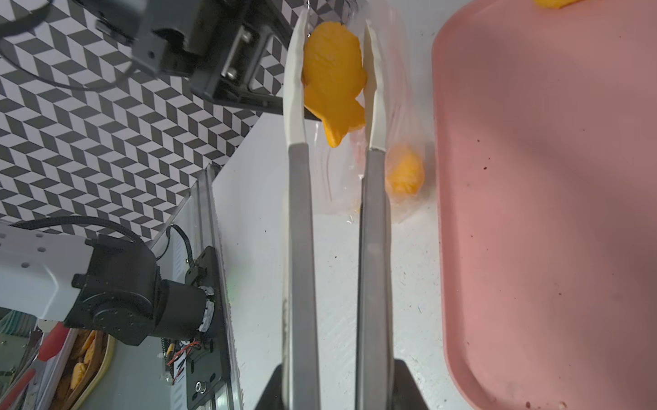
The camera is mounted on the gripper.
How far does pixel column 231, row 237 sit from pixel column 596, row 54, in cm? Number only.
40.0
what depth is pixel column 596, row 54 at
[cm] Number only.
20.3
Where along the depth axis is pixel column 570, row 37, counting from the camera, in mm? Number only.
218
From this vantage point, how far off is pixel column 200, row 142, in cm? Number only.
57.9
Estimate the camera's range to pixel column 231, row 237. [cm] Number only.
42.0
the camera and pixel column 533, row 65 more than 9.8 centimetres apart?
Yes
